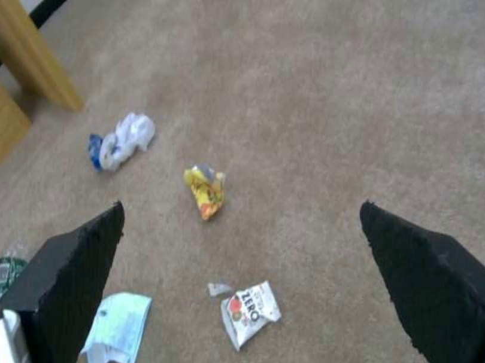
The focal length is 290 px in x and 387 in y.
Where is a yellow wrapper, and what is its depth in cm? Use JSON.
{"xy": [207, 192], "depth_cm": 51.6}
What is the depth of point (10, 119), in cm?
81.8
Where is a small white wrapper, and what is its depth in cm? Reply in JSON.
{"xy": [249, 310], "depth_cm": 40.3}
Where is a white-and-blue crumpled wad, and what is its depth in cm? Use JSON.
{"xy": [121, 140], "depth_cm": 62.6}
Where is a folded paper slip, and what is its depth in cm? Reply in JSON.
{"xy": [118, 331], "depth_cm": 44.8}
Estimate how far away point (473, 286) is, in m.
0.07
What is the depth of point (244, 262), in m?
0.45
